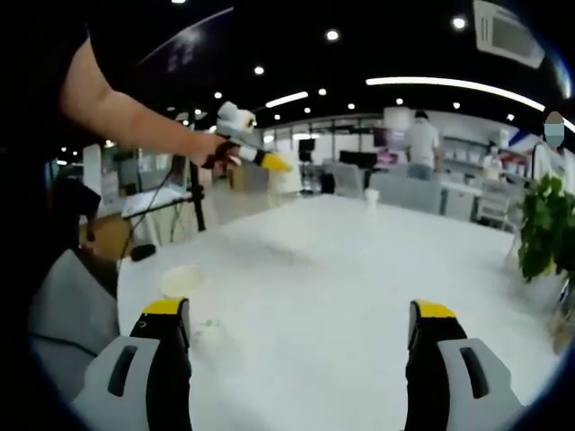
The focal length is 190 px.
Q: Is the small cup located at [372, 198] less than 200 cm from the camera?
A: Yes
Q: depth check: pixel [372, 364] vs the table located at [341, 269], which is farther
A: The table located at [341, 269]
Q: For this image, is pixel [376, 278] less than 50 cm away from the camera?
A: Yes
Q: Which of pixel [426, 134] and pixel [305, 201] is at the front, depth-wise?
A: Pixel [305, 201]
